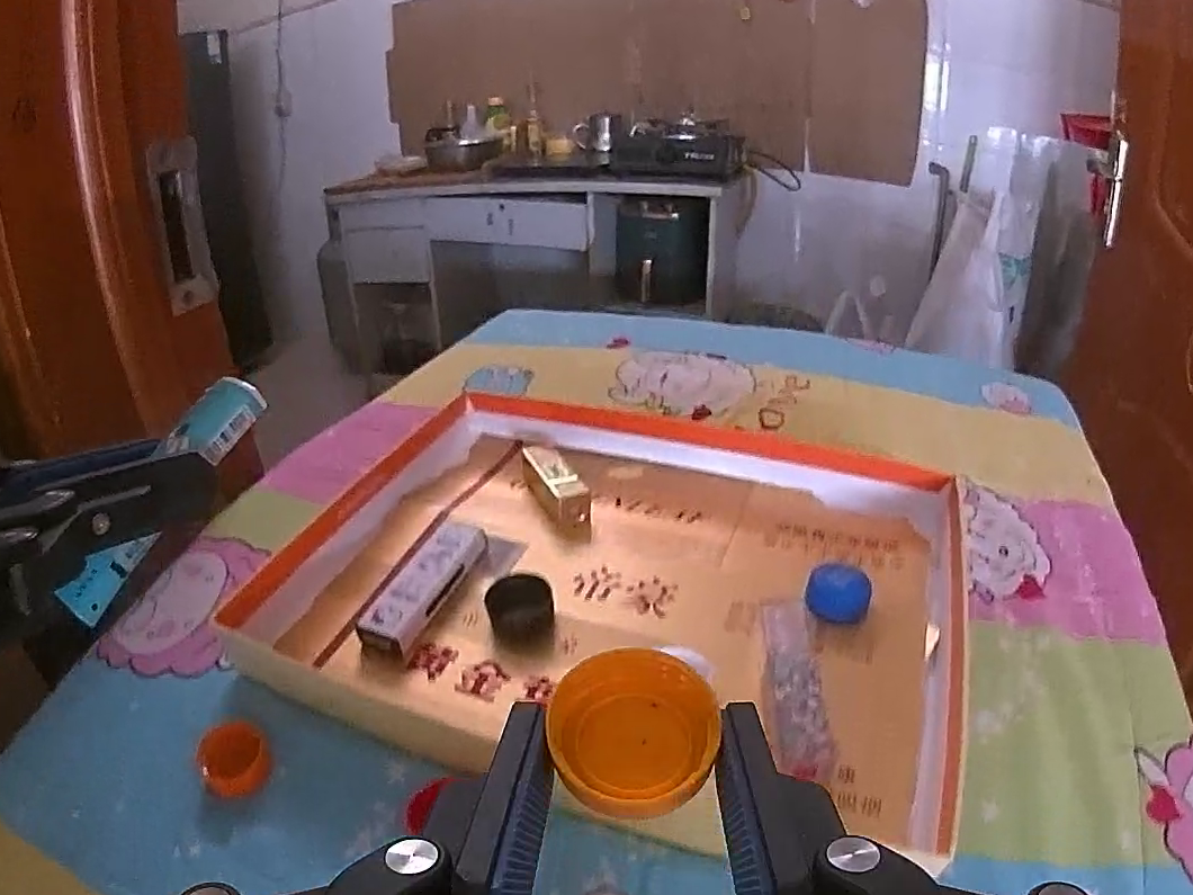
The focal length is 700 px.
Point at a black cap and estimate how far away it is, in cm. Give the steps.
Pixel: (519, 607)
Opposite edges: (517, 574), (522, 644)
Size in the image = √((522 - 517)² + (644 - 574)²) = 70 px
Real size ≈ 3.1 cm
Depth = focal length × real size / size in the image = 700 × 3.1 / 70 = 31.0 cm
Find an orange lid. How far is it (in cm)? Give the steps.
Pixel: (631, 744)
Opposite edges: (633, 647), (633, 819)
Size in the image = 819 - 647 = 172 px
Real size ≈ 3.0 cm
Depth = focal length × real size / size in the image = 700 × 3.0 / 172 = 12.2 cm
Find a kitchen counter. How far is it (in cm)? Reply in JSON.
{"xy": [527, 196], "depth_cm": 164.6}
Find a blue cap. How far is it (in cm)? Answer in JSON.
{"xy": [840, 592], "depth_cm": 29.7}
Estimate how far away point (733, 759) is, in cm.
10.3
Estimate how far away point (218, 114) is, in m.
1.947
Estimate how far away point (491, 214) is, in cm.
170.4
